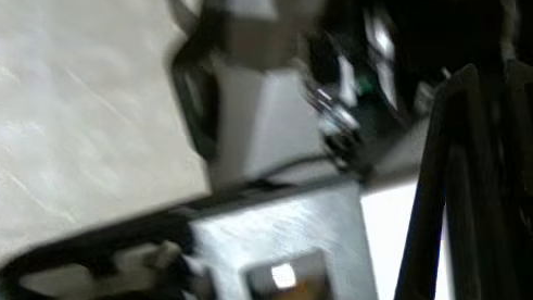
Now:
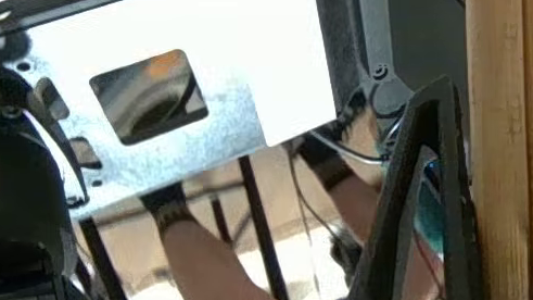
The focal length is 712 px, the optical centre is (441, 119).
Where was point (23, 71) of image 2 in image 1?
[189, 257]
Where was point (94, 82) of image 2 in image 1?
[246, 273]
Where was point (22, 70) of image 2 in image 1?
[189, 255]
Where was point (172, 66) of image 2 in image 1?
[312, 265]
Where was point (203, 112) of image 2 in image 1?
out of view
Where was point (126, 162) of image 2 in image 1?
out of view
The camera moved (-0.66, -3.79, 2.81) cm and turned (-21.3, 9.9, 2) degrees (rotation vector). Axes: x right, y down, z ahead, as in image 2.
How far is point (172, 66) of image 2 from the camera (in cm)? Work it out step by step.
Same point in image 1: (312, 265)
Lens distortion: small
Corrected for the turn = (312, 265) rotated by (21.3, -9.9, -2) degrees = (180, 4)
Parallax in y = 4 - 66 = -62 px
Pixels from centre = 4 - 119 = -115 px
Depth = (focal length × move down - pixels from centre × move ahead) / parallax = (712 × (-3.79) - (-115) × 2.81) / (-62) = (-2698.48 - (-323.15)) / (-62) = -2375.33 / (-62) = 38.3 cm
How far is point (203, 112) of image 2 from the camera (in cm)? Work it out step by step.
Same point in image 1: out of view, so can't triangulate
Depth ≈ 41.6 cm
